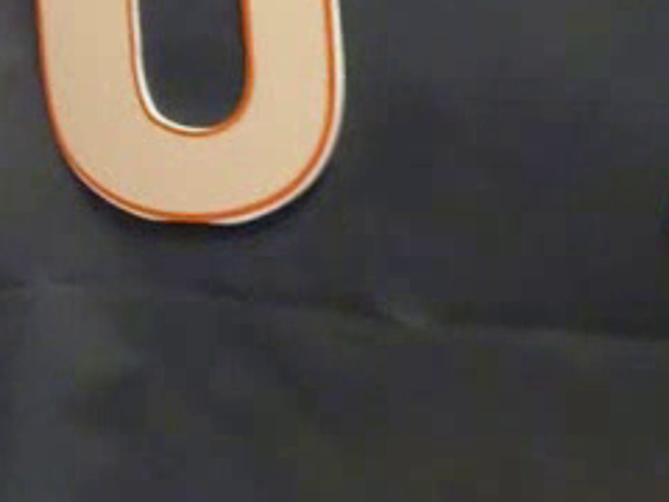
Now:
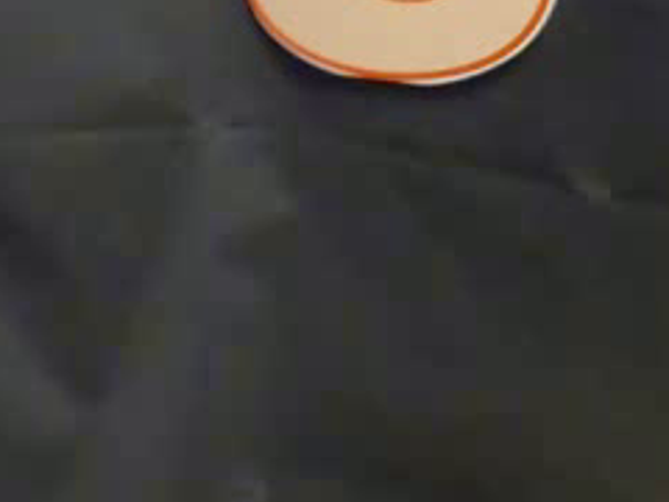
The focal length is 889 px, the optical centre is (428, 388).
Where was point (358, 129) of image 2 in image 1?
[178, 276]
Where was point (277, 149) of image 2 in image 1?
[108, 301]
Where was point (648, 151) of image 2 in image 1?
[458, 266]
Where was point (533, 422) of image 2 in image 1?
out of view
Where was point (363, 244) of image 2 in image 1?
[190, 391]
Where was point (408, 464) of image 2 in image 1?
out of view
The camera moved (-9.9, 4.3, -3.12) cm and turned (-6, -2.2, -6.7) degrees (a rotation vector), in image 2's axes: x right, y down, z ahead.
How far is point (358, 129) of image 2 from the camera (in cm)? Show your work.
In image 1: (178, 276)
Lens distortion: too large to triangulate
Depth by eye ≈ 65.8 cm
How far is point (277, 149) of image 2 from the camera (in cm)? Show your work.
In image 1: (108, 301)
Lens distortion: too large to triangulate
Depth by eye ≈ 68.5 cm
